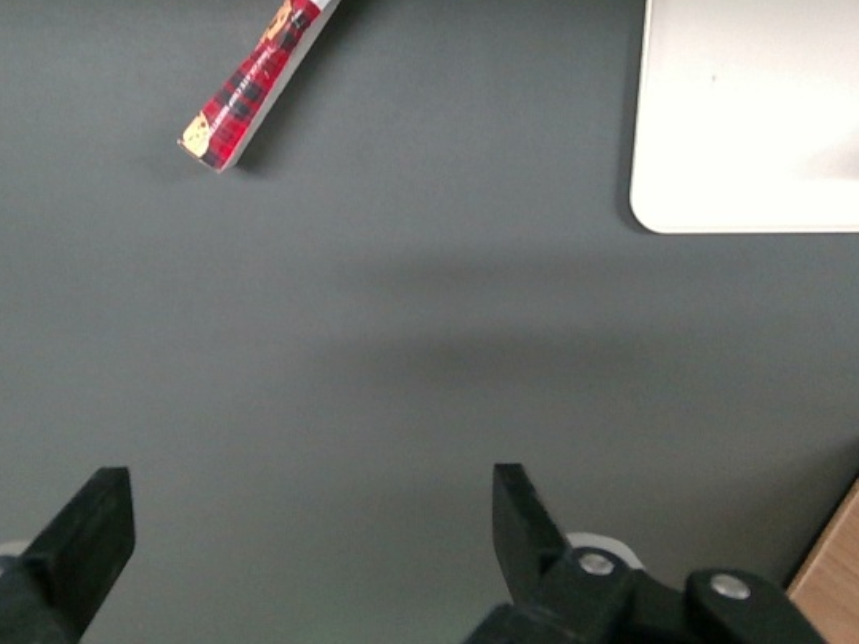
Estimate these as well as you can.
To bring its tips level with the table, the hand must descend forty-two centimetres.
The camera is fifty-six centimetres above the table.
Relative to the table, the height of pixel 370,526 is zero centimetres.
